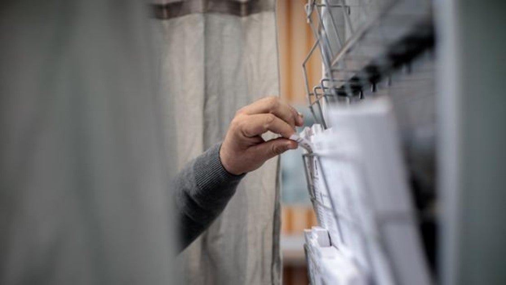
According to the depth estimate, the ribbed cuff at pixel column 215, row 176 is 29.0 in from the camera.
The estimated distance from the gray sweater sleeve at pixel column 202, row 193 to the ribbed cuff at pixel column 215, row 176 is 1.5 in.
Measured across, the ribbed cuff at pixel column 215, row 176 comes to 3.1 in.
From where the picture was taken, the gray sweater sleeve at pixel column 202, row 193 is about 29.8 in away.
